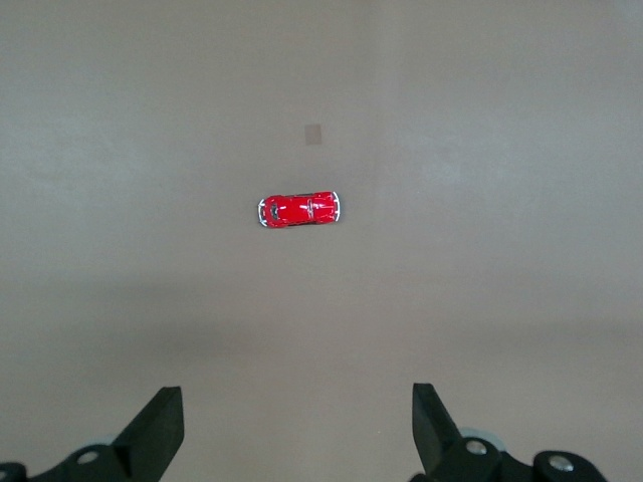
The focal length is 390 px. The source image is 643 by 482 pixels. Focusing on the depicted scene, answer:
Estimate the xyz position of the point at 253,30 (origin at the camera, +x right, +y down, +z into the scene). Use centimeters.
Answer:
(-10.1, -30.7, 55.3)

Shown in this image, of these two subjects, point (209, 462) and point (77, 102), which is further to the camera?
point (209, 462)

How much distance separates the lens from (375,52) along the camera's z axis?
563 mm

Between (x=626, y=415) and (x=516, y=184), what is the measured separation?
42.4cm

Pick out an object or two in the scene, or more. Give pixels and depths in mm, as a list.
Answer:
- toy (299, 209): 555 mm

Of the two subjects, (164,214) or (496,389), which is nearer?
(164,214)

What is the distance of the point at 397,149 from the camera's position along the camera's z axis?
0.578m

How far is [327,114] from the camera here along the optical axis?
56.9 cm

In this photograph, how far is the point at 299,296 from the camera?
59.3cm

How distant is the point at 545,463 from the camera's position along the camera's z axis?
0.096 metres

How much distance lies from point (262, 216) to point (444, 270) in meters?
0.288

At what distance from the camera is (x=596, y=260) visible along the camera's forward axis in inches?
23.87

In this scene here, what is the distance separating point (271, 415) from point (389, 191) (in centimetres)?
39.2

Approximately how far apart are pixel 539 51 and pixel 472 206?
0.248 metres

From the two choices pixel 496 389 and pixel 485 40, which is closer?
pixel 485 40

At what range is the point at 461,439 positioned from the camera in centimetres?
11.0

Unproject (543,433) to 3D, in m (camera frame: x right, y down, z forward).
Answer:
(0.357, 0.307, 0.630)

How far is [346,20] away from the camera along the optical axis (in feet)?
1.829
